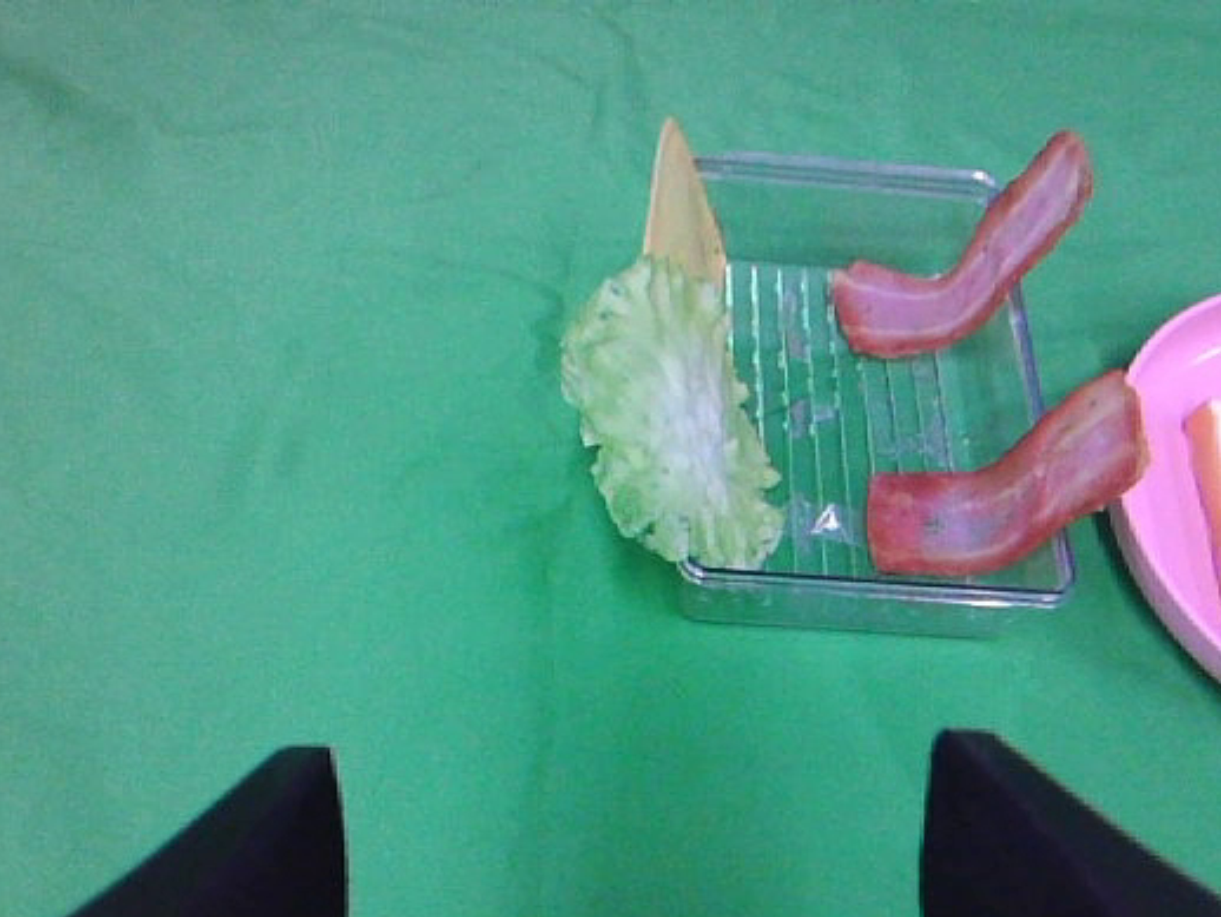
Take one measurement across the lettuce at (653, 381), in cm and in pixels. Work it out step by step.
Actual size ≈ 10.4 cm
Opposite edges: (620, 274), (712, 567)
Size in the image = √((712 − 620)² + (567 − 274)²) = 307 px
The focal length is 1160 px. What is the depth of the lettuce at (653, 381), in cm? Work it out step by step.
Distance = focal length × actual size / size in the image = 1160 × 10.4 / 307 = 39.3 cm
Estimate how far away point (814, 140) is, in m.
0.55
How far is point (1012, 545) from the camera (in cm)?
42.0
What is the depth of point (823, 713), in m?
0.41
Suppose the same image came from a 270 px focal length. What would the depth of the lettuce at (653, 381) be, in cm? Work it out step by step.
Distance = focal length × actual size / size in the image = 270 × 10.4 / 307 = 9.1 cm
